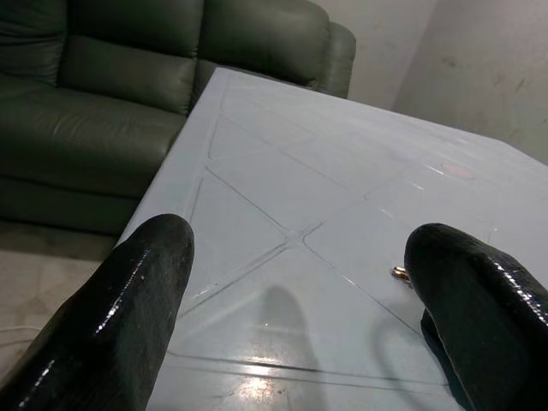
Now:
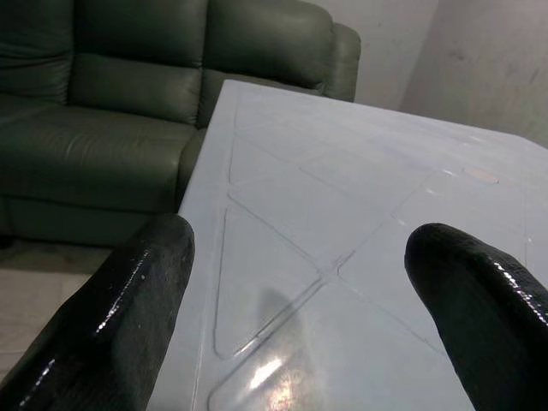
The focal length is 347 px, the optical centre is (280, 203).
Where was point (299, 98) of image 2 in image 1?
[288, 90]
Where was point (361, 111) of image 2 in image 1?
[349, 107]
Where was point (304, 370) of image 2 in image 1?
[258, 317]
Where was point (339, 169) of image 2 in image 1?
[319, 153]
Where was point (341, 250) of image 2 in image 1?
[309, 221]
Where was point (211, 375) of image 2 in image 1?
hidden
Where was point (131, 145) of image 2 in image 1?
[120, 130]
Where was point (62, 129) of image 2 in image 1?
[51, 110]
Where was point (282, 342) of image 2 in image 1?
[240, 291]
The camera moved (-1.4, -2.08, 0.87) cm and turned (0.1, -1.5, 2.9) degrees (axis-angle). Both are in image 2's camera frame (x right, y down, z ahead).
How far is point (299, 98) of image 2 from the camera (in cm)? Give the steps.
Same point in image 1: (288, 90)
Lens distortion: small
Without the rotation = (288, 90) rotated by (-0.1, 1.5, -2.9) degrees = (291, 90)
Disparity in x = 291 - 299 = -8 px, too small to triangulate
Depth ≈ 72.2 cm
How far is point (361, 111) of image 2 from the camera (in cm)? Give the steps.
Same point in image 1: (349, 107)
Lens distortion: small
Without the rotation = (349, 107) rotated by (-0.1, 1.5, -2.9) degrees = (353, 104)
Disparity in x = 353 - 361 = -8 px, too small to triangulate
Depth ≈ 75.2 cm
